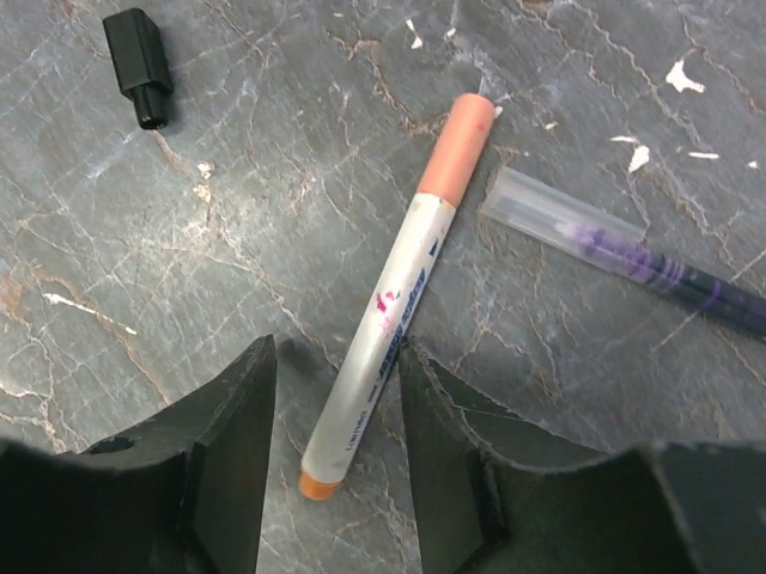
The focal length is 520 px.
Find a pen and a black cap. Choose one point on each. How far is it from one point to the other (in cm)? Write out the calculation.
Pen: pixel (344, 419), depth ≈ 14.7 cm
Black cap: pixel (139, 66), depth ≈ 15.1 cm
Offset in the image plane ≈ 11.9 cm
Depth offset = 15.1 − 14.7 = 0.4 cm
Distance = √(offset in the image plane² + depth offset²) = √(11.9² + 0.4²) = 11.9 cm
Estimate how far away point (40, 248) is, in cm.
16.6
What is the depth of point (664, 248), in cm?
14.6
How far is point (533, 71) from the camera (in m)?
0.149
